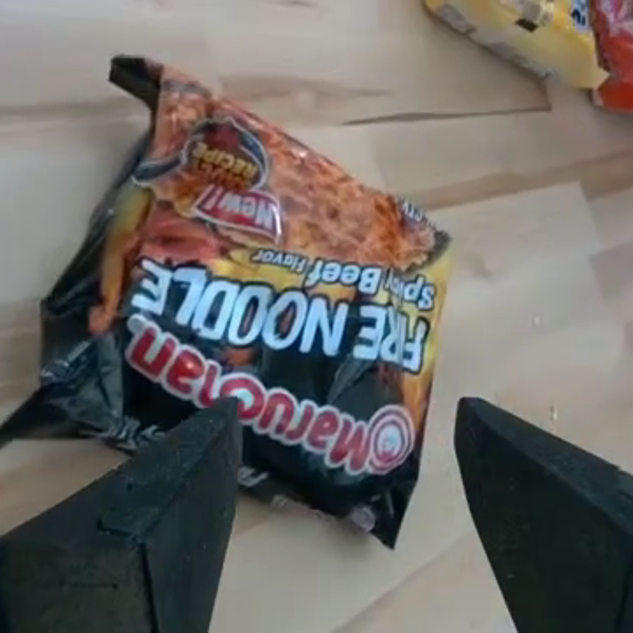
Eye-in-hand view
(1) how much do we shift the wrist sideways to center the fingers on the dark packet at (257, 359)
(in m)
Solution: For the dark packet at (257, 359): 0.022m left.
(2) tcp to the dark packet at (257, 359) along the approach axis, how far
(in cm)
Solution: Around 4.7cm forward.
